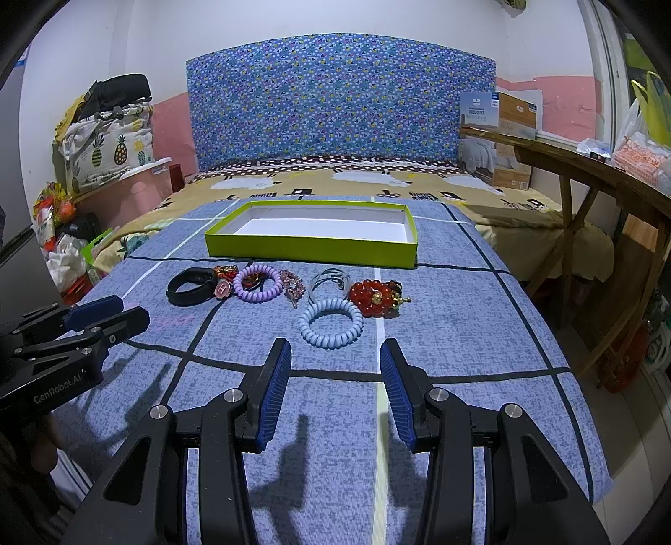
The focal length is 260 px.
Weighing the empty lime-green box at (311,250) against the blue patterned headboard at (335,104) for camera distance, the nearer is the empty lime-green box.
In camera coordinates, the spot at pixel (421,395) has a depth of 3.0 inches.
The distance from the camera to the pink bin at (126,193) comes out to 32.5 inches.
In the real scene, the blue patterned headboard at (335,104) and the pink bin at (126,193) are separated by 47.0 inches, point to point.
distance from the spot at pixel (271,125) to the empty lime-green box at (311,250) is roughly 53.9 inches
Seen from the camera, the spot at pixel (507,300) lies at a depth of 9.4 inches.
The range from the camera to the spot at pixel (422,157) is 54.8 inches.
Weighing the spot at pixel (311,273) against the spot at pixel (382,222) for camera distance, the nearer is the spot at pixel (311,273).
